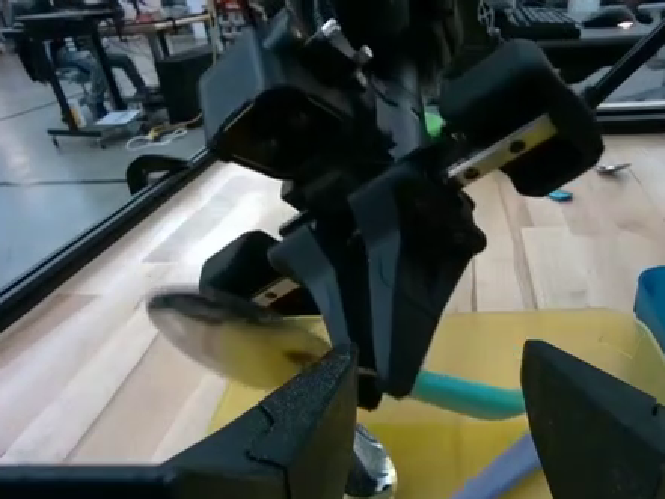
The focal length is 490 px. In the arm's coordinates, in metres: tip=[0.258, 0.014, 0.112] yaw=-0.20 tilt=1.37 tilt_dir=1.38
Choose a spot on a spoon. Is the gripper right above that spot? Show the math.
Spoon: pixel (370, 487)
Where the gripper would land: below the picture
Gap right in the picture ≈ -0.031 m
Gap up in the picture ≈ 0.050 m
Picture right, in the arm's axes = (cos(yaw), sin(yaw)) = (cos(-0.20), sin(-0.20)) = (0.980, -0.199)
Picture up, in the arm's axes = (-sin(yaw), cos(yaw)) = (0.199, 0.980)
Move = gap right · picture right + gap up · picture up = -0.031 · (0.980, -0.199) + 0.050 · (0.199, 0.980) = (-0.020, 0.055) m
Goal = tip + move = (0.258, 0.014) + (-0.020, 0.055) = (0.238, 0.069) m
Distance to move = √((-0.020)² + 0.055²) = 0.059 m
Lined up (within 0.02 m)? 0.059 ≥ 0.02, so no
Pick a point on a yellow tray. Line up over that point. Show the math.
Yellow tray: pixel (441, 443)
Where the gripper would land: below the picture
Gap right in the picture ≈ 0.002 m
Gap up in the picture ≈ 0.089 m
Picture right, in the arm's axes = (cos(yaw), sin(yaw)) = (cos(-0.20), sin(-0.20)) = (0.980, -0.199)
Picture up, in the arm's axes = (-sin(yaw), cos(yaw)) = (0.199, 0.980)
Move = gap right · picture right + gap up · picture up = 0.002 · (0.980, -0.199) + 0.089 · (0.199, 0.980) = (0.020, 0.087) m
Goal = tip + move = (0.258, 0.014) + (0.020, 0.087) = (0.278, 0.101) m
Distance to move = √(0.020² + 0.087²) = 0.089 m
Lined up to begin with (within 0.02 m)? 0.089 ≥ 0.02, so no
